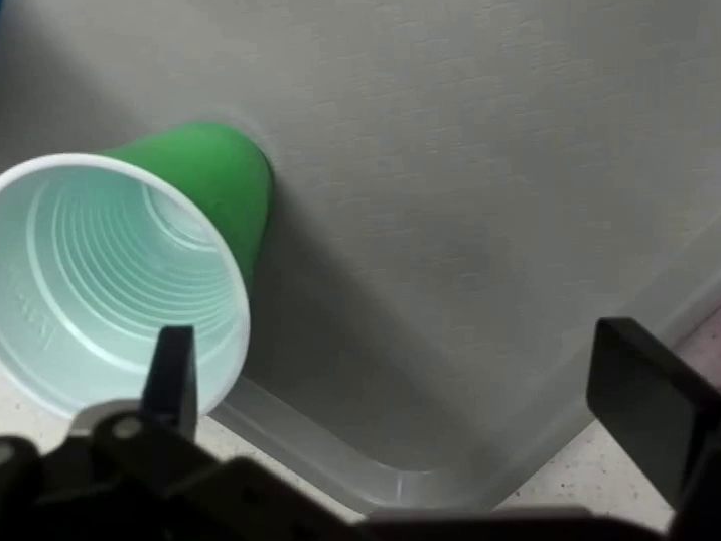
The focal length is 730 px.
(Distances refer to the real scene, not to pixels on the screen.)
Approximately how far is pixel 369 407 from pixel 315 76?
0.518ft

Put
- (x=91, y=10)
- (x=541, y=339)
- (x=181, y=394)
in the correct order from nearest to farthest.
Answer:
1. (x=181, y=394)
2. (x=91, y=10)
3. (x=541, y=339)

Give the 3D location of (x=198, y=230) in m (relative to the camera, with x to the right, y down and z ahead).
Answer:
(-0.073, -0.018, 0.324)

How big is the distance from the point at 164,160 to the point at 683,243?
20.9cm

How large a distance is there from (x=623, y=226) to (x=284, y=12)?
15.9 cm

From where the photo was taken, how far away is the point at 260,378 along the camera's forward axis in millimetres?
356

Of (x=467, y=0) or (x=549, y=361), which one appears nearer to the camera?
(x=467, y=0)

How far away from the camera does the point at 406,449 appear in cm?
36.5

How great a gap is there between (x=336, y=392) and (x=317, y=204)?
0.095 meters

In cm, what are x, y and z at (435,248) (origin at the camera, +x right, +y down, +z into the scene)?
(3.1, -0.9, 32.1)

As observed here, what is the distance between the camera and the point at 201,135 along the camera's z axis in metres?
0.277

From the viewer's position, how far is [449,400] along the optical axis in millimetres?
351

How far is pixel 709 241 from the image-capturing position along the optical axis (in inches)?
12.05

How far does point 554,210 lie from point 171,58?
168 millimetres

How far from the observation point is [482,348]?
0.338m

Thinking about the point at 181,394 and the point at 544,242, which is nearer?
the point at 181,394

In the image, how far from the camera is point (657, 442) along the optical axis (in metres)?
0.146

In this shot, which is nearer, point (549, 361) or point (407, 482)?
point (549, 361)

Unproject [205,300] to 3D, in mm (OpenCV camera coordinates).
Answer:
(-61, 12, 286)

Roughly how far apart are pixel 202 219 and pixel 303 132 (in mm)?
120

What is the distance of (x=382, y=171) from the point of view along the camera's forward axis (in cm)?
30.9

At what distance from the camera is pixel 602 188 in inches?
12.00

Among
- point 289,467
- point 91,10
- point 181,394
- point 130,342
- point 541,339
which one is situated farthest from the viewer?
point 289,467
